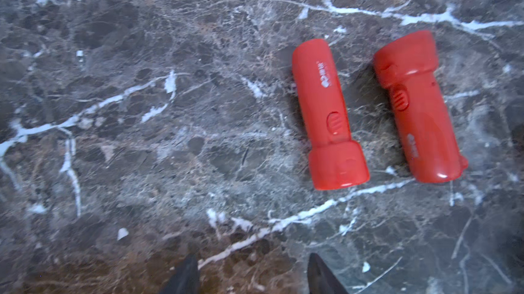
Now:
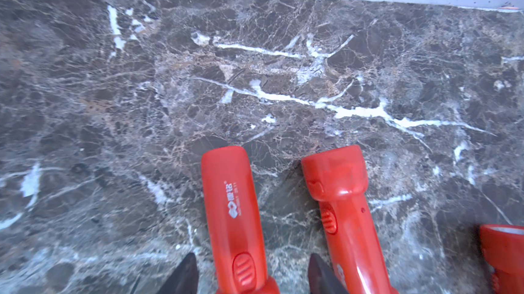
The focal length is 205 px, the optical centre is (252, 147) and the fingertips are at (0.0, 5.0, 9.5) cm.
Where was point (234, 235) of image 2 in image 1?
[326, 100]
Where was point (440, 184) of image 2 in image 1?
[510, 81]
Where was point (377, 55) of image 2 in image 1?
out of view
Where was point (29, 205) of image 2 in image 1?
[171, 98]
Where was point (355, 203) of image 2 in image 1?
[425, 79]
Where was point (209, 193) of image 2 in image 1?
[302, 74]
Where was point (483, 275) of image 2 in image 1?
out of view
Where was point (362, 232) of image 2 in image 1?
[432, 103]
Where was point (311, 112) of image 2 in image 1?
[378, 21]
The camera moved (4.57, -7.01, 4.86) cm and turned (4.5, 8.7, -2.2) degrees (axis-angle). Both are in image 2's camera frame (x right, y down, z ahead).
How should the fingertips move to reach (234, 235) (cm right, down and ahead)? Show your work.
Same point in image 1: (326, 100)
Lens distortion: small
With the camera's turn undone = (326, 100) rotated by (-4.5, -8.7, 2.2) degrees = (293, 120)
Shift in y = 120 − 235 = -115 px
Pixels from centre = 120 − 147 = -27 px
Depth = (focal length × move down − pixels from centre × move ahead) ÷ shift = (205 × (-7.01) − (-27) × 4.86) ÷ (-115) = (-1437.05 − (-131.22)) ÷ (-115) = -1305.83 ÷ (-115) = 11.4 cm
Right of the camera ≈ -1.0 cm
Down from the camera ≈ 4.6 cm
Offset = (right, down, depth) − fingertips = (-1.0, 4.6, 11.4) − (0.0, 5.0, 9.5) = (-1.0, -0.4, 1.9) cm
Would the fingertips close on that exact spot? no
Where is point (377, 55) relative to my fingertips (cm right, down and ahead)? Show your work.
Same point in image 1: out of view, so can't triangulate
Depth ≈ 21.4 cm
Right of the camera ≈ 13.1 cm
Down from the camera ≈ -9.0 cm
Offset = (right, down, depth) − fingertips = (13.1, -9.0, 21.4) − (0.0, 5.0, 9.5) = (13.1, -14.0, 11.9) cm
Would the fingertips close on that exact spot? no
